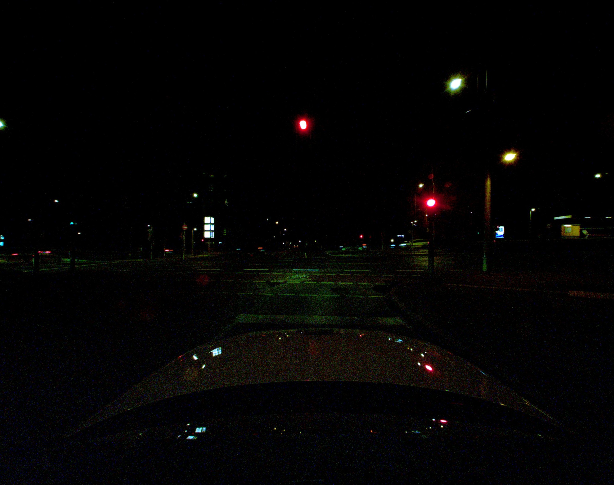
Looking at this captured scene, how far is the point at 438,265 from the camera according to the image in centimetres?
1507

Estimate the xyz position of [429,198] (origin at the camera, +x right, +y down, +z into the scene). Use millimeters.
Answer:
(4437, -1573, 8609)

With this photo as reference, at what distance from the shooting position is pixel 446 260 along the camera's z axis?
1748cm

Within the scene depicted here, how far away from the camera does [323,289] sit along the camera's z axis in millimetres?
7679

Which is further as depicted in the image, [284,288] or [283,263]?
[283,263]

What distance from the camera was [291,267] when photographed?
1495 centimetres

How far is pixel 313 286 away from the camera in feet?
27.6

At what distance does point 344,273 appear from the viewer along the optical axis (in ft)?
37.8

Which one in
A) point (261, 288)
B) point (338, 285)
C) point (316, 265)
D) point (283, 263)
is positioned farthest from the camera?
point (283, 263)

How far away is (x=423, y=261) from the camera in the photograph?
1755 cm

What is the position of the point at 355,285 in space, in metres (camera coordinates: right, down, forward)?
(1.61, 1.61, 8.39)

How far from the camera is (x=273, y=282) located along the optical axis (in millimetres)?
9177

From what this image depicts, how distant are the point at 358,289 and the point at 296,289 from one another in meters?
2.11

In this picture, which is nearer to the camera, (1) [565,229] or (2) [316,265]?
(2) [316,265]

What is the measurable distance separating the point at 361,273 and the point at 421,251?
2033 centimetres

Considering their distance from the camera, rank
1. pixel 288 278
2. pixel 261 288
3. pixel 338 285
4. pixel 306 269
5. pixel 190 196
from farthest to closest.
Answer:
pixel 190 196 > pixel 306 269 > pixel 288 278 > pixel 338 285 > pixel 261 288

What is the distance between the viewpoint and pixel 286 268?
13.9m

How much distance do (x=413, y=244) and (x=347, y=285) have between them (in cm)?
3066

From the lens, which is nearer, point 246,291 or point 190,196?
point 246,291

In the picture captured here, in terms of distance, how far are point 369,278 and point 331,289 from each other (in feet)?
9.78

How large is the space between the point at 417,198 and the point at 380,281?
45666mm

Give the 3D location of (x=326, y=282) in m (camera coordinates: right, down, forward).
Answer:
(0.61, 1.62, 9.13)

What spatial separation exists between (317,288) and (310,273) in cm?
397
